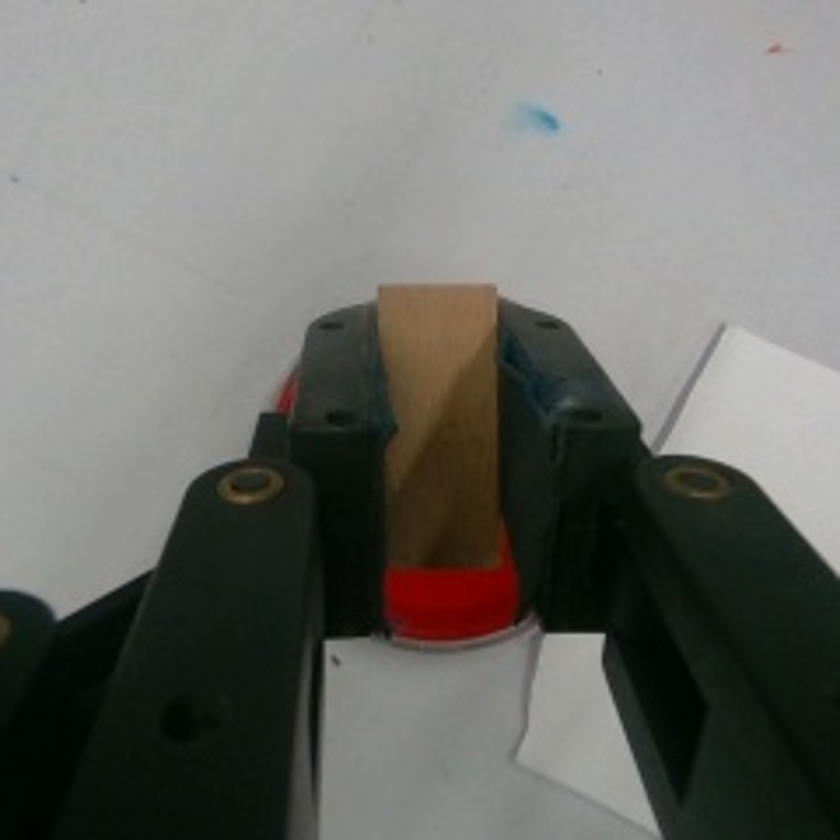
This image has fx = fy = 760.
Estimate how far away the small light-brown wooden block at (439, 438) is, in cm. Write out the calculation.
Actual size ≈ 3.7 cm
Edges: (437, 288), (441, 564)
Apparent size = √((441 - 437)² + (564 - 288)²) = 276 px
Distance = focal length · actual size / apparent size = 760 · 3.7 / 276 = 10.2 cm
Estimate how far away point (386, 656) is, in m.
0.175
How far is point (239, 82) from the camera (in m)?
0.197
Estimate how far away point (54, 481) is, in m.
0.188
